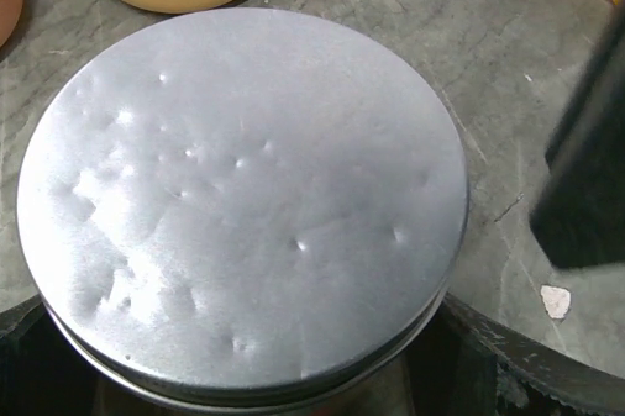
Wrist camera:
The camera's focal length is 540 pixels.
* **grip width for the silver lid:** 8 centimetres.
* **depth of the silver lid:** 9 centimetres.
